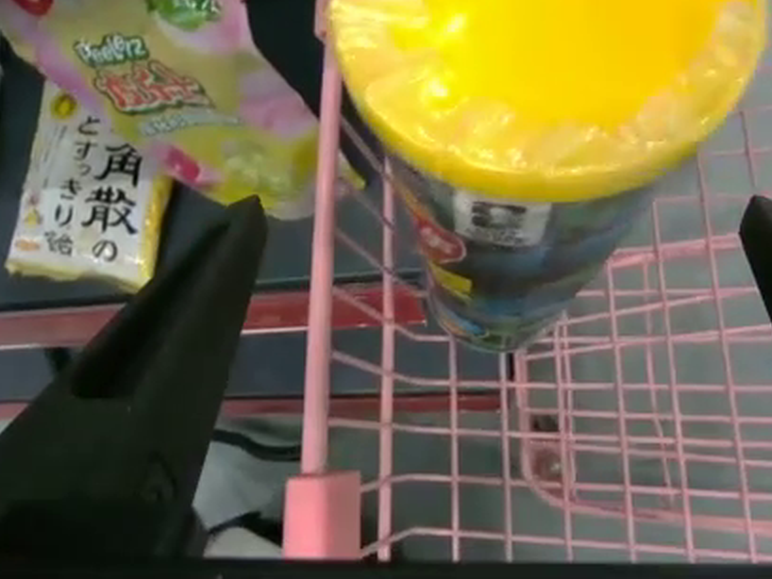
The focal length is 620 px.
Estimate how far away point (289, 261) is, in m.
0.444
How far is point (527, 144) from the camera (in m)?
0.086
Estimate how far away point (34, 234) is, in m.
0.470
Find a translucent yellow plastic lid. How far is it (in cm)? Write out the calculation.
Location: (550, 21)
Edges: (336, 50), (761, 50)
Size in pixels = 761 - 336 = 425 px
Real size ≈ 6.3 cm
Depth = focal length · real size / size in pixels = 620 · 6.3 / 425 = 9.2 cm
